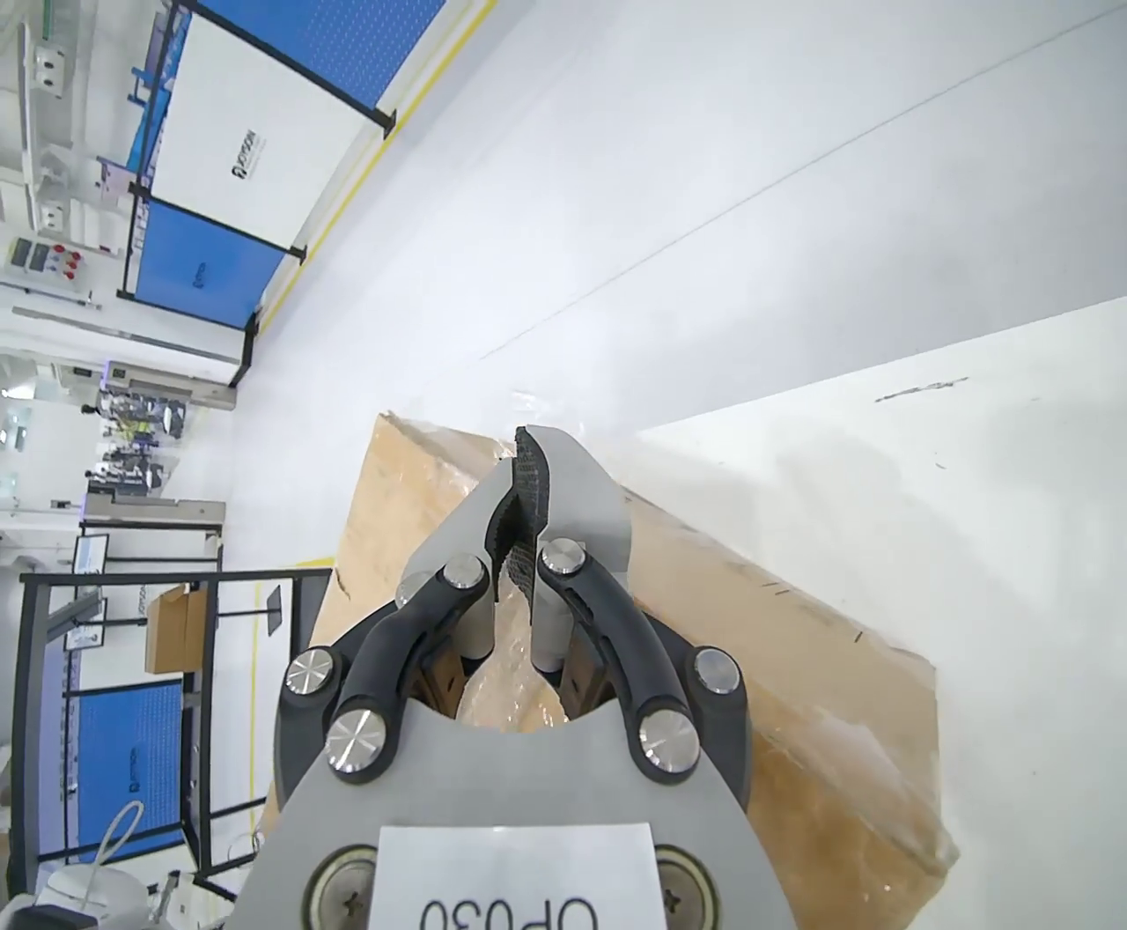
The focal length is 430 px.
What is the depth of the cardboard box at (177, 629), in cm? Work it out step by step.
Physical size ≈ 14.9 cm
Edge pixels: (146, 629), (203, 630)
Size in the image = √((203 − 146)² + (630 − 629)²) = 57 px
Depth = focal length × physical size / size in the image = 430 × 14.9 / 57 = 112.4 cm
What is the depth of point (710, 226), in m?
0.959
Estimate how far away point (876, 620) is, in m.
0.186
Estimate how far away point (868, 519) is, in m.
0.192
